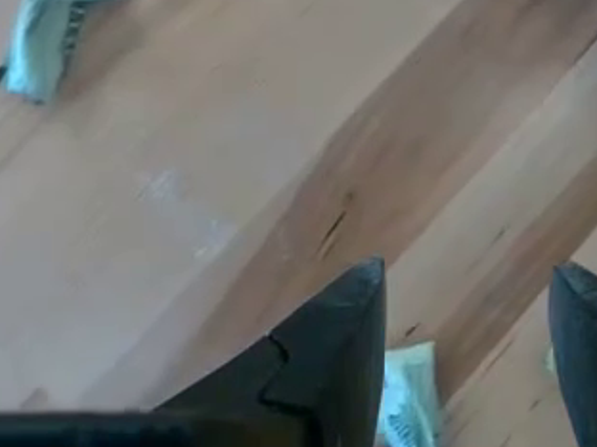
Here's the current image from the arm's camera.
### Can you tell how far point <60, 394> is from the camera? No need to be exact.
21 cm

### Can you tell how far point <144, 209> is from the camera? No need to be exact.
21 cm

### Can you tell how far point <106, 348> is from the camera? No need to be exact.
21 cm

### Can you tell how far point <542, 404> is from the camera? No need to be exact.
20 cm

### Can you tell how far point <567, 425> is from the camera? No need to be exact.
20 cm

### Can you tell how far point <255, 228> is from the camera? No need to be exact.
21 cm

